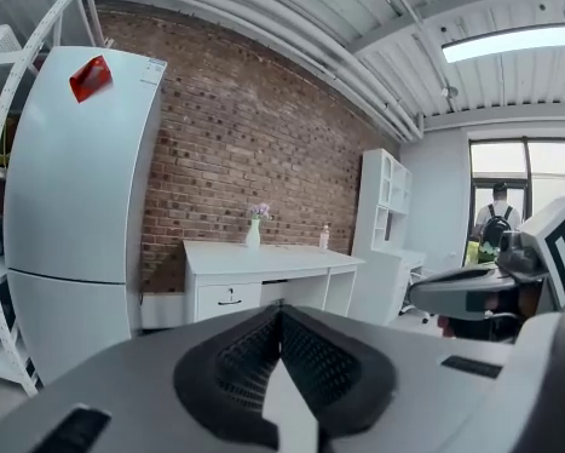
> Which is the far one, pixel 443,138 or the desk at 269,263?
Farther: pixel 443,138
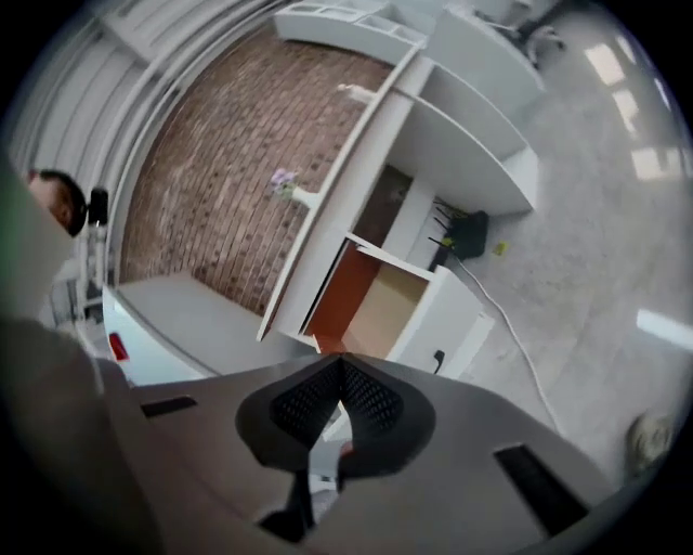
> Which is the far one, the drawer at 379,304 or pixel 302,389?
Farther: the drawer at 379,304
